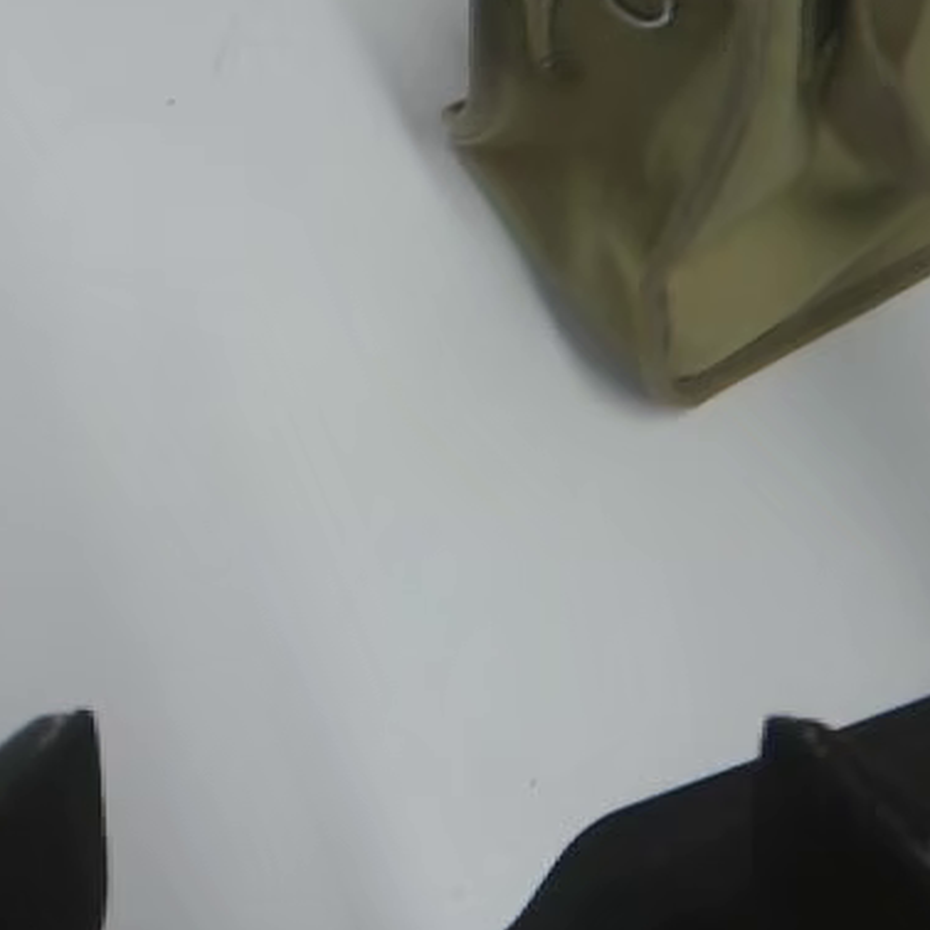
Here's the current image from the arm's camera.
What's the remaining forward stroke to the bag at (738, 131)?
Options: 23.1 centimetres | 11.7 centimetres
23.1 centimetres
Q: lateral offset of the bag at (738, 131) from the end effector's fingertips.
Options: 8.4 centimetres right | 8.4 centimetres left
8.4 centimetres right
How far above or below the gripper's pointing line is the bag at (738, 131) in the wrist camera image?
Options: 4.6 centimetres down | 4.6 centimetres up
4.6 centimetres up
